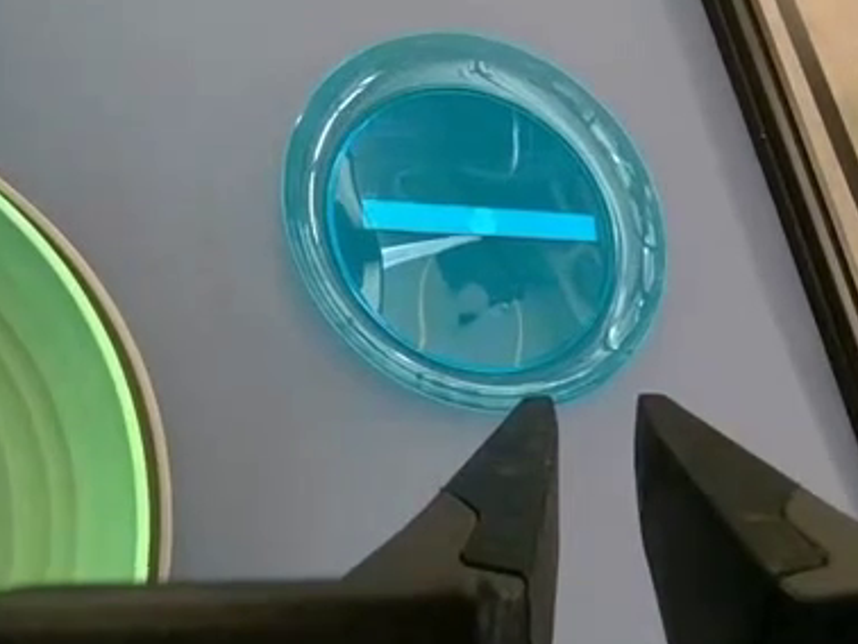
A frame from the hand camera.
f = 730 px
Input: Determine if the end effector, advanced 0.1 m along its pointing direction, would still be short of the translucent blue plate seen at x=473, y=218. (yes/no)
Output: yes
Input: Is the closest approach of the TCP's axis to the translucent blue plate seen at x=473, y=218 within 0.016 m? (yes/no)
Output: no
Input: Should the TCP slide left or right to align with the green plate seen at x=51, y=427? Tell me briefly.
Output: Looks like left.
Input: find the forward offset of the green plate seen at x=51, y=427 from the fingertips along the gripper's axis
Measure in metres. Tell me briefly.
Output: The green plate seen at x=51, y=427 is 0.08 m ahead.
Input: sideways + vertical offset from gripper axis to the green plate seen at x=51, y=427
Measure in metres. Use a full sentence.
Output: Move the gripper 0.14 m to the left and 0.04 m down.
